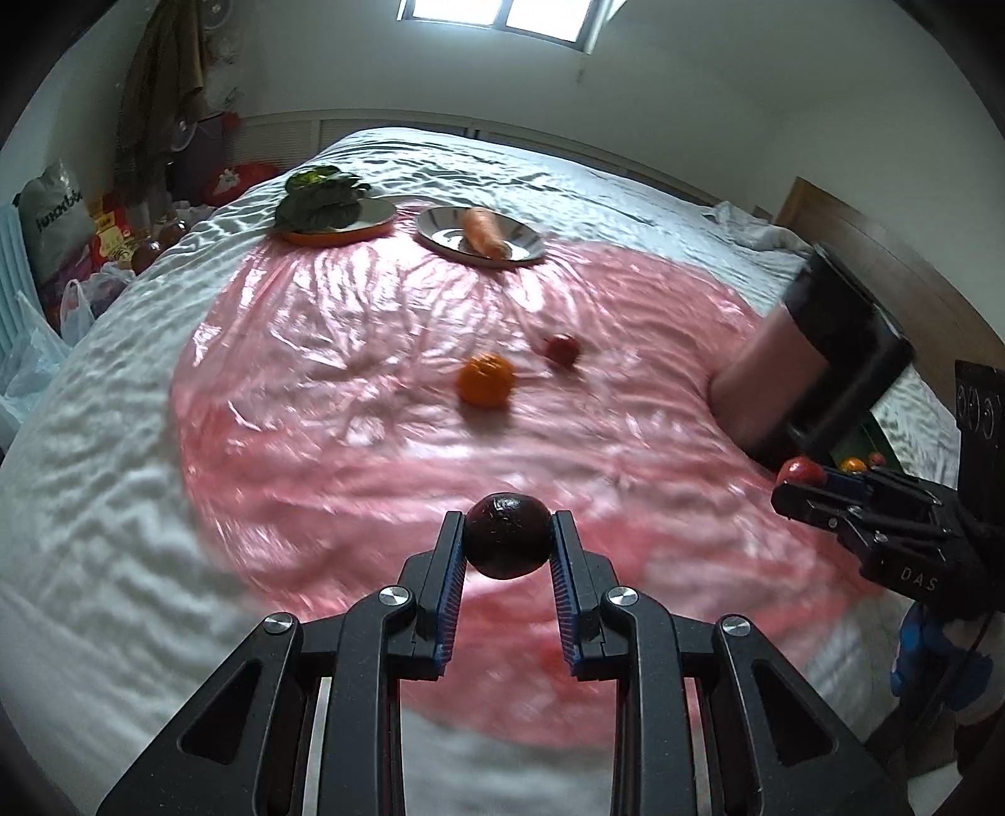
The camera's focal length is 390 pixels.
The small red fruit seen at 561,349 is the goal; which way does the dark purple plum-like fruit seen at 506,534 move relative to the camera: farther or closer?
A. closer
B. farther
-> B
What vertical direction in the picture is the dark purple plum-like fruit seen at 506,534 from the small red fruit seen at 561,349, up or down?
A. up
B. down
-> B
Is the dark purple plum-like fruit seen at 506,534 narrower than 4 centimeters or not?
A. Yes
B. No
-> A
